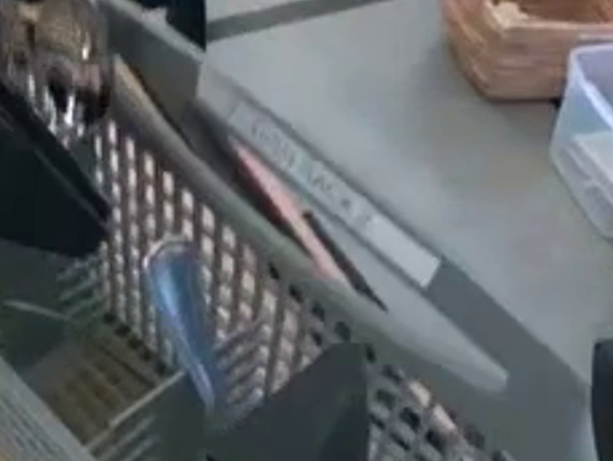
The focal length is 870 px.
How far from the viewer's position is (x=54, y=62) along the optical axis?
13.23 inches

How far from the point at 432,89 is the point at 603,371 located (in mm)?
1884

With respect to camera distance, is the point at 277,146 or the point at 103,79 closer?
the point at 277,146

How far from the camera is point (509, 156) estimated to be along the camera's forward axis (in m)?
1.822

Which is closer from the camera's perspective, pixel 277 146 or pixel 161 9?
pixel 277 146

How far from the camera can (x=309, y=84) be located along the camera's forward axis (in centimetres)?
189.3

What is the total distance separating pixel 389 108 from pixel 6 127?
5.482 feet

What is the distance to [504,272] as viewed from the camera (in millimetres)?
1606

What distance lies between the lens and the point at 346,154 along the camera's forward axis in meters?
1.768

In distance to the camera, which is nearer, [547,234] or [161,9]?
[161,9]

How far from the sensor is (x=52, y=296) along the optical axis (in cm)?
40.0

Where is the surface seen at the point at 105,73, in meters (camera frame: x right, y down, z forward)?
(-0.071, -0.056, 0.322)

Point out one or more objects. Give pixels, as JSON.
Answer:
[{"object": "spoon", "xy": [172, 312]}]

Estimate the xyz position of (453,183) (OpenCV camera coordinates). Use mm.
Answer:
(301, -95, 1745)

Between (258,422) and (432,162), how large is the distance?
1726mm

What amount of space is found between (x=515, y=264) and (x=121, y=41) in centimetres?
139.7

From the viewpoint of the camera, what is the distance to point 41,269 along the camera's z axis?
15.32 inches

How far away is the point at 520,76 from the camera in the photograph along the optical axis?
1871 mm
